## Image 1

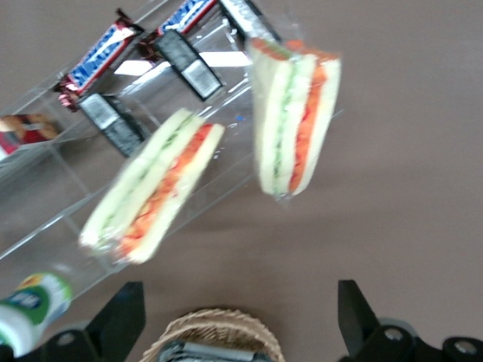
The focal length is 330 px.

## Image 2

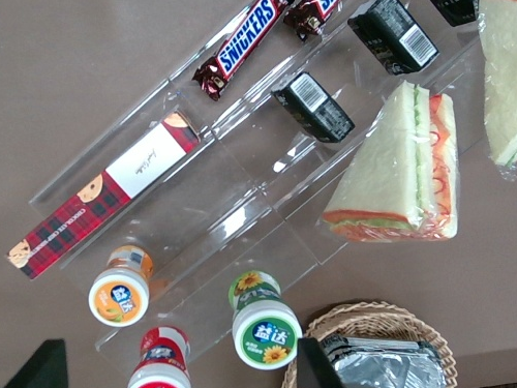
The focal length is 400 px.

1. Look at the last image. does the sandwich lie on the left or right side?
Right.
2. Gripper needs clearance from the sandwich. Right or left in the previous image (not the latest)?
Right.
